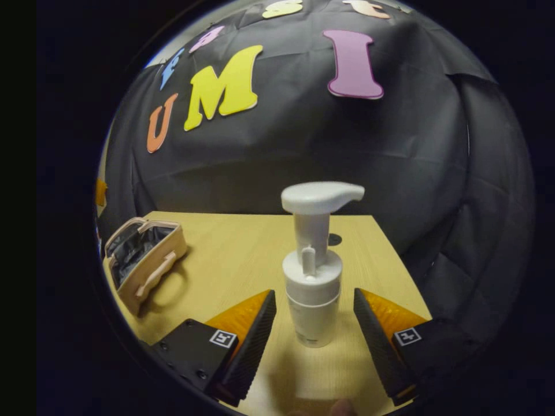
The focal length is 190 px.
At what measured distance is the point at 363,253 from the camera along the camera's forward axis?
1.258ft

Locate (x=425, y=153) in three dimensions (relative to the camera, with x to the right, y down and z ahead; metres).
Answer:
(0.468, -0.221, 0.460)

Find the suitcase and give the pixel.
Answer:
(143, 263)

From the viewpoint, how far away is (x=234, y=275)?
348 mm

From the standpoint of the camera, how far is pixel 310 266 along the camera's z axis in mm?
119

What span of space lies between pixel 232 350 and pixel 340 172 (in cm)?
58.4

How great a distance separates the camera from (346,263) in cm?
35.7

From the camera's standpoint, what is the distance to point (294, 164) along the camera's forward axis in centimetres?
59.3

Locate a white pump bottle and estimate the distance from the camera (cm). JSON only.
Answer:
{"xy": [313, 271], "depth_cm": 12.1}

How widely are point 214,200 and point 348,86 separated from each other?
64.8 centimetres

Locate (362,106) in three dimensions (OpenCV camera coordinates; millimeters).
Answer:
(237, -366, 464)

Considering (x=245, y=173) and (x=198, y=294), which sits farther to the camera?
(x=245, y=173)

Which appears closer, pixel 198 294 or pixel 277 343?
pixel 277 343

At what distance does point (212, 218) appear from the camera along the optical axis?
67.5 cm

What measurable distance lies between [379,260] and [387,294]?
11.0cm

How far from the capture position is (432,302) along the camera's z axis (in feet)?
1.666

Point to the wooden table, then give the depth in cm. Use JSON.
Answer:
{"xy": [233, 254], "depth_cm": 42.6}

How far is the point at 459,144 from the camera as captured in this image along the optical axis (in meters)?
0.400

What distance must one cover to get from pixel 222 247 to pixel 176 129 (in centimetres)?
60.4

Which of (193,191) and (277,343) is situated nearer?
(277,343)
